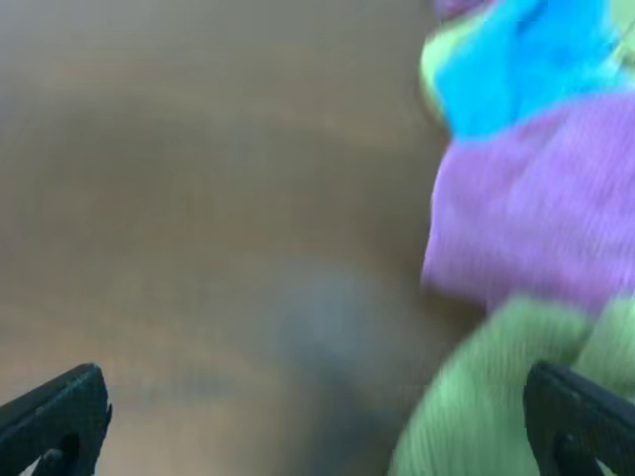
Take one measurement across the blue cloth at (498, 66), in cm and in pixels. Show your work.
Real size: about 12.9 cm
Endpoints: (438, 89), (609, 25)
Apparent size = sqrt((609 - 438)^2 + (89 - 25)^2) = 183 px
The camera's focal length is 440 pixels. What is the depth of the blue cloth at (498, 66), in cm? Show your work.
Distance = focal length * real size / apparent size = 440 * 12.9 / 183 = 31.0 cm
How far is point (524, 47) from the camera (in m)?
0.29
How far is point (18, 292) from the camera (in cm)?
22.5
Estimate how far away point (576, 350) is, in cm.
17.3
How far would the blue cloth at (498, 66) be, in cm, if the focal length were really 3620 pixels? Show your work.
Distance = focal length * real size / apparent size = 3620 * 12.9 / 183 = 255.2 cm
